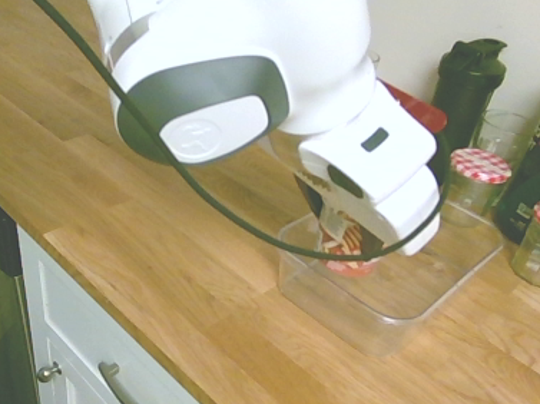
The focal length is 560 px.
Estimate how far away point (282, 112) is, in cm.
35.6
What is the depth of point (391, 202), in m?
0.402
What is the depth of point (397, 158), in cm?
38.6
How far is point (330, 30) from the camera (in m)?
0.327
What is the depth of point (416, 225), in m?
0.421
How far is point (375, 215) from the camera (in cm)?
43.9
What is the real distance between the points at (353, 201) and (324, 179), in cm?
3.4
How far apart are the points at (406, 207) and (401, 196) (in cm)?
0.8
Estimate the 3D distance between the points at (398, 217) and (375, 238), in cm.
11.9
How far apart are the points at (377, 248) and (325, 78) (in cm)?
24.6
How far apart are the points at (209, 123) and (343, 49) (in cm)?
9.2
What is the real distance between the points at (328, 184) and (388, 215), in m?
0.084
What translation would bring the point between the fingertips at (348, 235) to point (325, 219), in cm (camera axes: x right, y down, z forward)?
-2.1, -1.7, 1.2
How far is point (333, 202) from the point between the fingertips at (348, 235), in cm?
3.8
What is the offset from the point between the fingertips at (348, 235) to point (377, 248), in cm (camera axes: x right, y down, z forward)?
1.9, 1.2, -3.7
